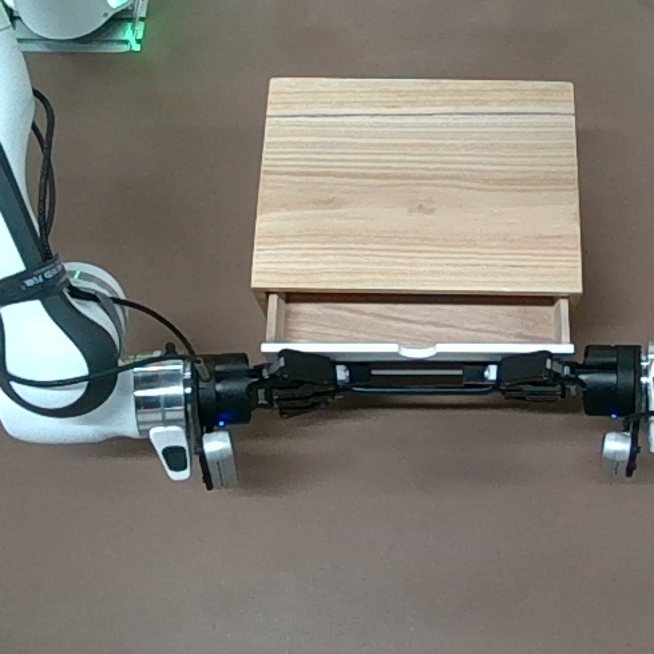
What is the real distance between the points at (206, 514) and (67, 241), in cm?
42.0
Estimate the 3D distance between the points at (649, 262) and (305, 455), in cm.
51.4
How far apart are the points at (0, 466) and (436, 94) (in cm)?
69.1
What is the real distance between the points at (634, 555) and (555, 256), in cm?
37.6
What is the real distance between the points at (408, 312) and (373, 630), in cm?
36.8
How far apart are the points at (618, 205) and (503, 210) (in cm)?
30.5
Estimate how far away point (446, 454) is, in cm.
107.1
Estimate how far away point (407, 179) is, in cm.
95.3
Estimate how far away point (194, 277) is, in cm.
115.0
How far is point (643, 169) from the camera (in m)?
1.198
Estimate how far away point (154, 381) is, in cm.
85.1
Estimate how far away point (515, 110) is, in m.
0.981
